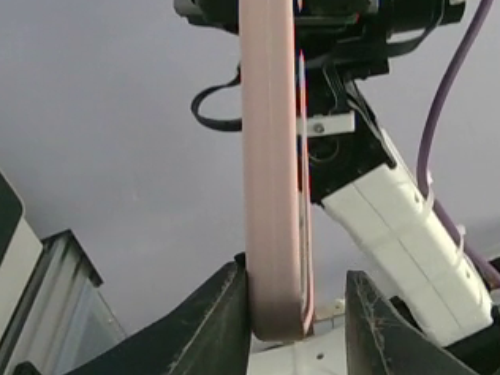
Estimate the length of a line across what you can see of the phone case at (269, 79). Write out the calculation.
Actual size ≈ 1.2 cm
Edge pixels: (241, 81), (296, 79)
Size in the image = sqrt((296 - 241)^2 + (81 - 79)^2) = 55 px
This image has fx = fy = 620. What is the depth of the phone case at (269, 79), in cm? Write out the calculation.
Depth = focal length * actual size / size in the image = 620 * 1.2 / 55 = 13.5 cm
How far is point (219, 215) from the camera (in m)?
0.81
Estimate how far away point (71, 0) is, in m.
0.63
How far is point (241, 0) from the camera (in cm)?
13.5
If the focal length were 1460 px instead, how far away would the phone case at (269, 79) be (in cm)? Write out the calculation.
Depth = focal length * actual size / size in the image = 1460 * 1.2 / 55 = 31.9 cm
